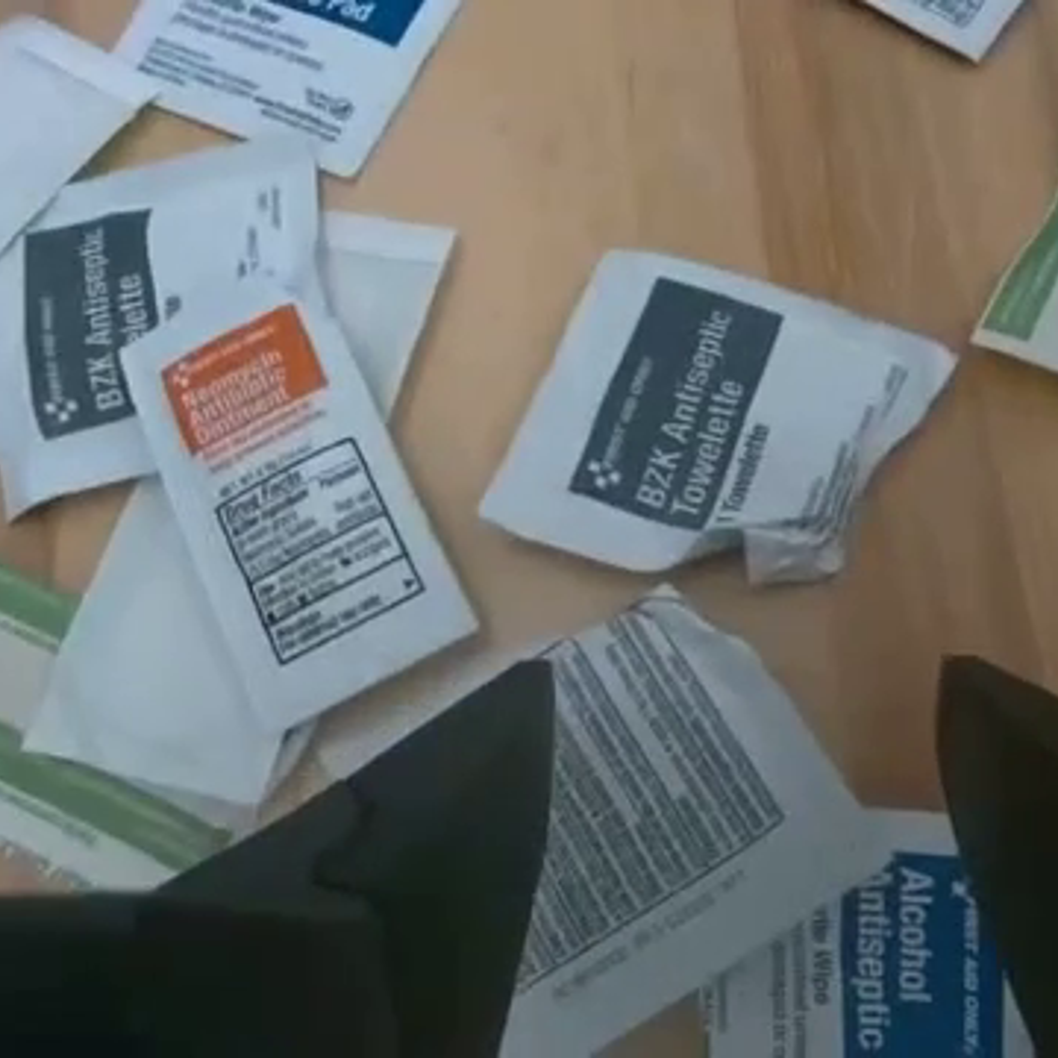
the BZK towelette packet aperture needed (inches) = 1.9
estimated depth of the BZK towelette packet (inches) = 5.3
